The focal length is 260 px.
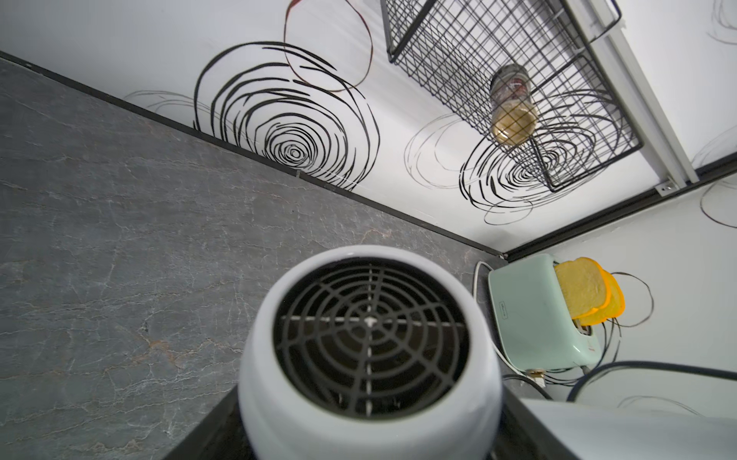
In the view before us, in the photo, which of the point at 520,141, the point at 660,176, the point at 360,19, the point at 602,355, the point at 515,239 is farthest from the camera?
the point at 515,239

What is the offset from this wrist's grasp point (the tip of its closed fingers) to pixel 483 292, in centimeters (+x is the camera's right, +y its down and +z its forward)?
(30.9, 9.6, 58.3)

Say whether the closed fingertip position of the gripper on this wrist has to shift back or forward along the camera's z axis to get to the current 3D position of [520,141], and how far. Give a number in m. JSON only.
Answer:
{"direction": "forward", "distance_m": 0.156}

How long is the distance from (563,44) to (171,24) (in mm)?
496

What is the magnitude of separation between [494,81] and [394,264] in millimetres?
306

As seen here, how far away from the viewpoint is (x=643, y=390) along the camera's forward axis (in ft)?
1.883

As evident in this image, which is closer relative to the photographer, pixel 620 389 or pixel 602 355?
pixel 620 389

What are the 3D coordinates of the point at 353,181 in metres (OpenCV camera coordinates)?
(-0.027, -0.106, 0.565)

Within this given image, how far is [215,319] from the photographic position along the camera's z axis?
12.61 inches

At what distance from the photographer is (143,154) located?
1.152 feet

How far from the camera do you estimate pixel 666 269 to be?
0.591 metres

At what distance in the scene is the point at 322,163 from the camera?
51.6 cm

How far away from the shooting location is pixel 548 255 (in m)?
0.592

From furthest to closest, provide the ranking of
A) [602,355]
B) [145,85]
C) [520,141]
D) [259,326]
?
1. [602,355]
2. [145,85]
3. [520,141]
4. [259,326]

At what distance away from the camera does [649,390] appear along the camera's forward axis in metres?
0.566

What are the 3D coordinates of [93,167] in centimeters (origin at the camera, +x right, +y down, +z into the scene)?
(-33.2, -7.5, 31.4)

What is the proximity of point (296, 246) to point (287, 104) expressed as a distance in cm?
21.4

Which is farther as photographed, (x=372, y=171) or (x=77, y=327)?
(x=372, y=171)

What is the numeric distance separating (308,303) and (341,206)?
45.1 centimetres

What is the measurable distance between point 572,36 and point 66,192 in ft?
2.052

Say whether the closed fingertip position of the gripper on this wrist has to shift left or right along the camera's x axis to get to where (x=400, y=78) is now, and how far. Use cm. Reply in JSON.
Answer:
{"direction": "right", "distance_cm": 5.1}

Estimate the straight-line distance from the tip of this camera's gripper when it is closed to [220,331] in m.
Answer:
0.294

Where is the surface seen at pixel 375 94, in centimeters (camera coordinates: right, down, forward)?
(1.4, -20.5, 40.5)

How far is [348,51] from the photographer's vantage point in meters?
0.351

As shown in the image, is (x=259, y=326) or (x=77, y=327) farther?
(x=77, y=327)

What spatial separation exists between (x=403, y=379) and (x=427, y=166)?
0.521 meters

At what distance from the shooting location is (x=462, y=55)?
33.4cm
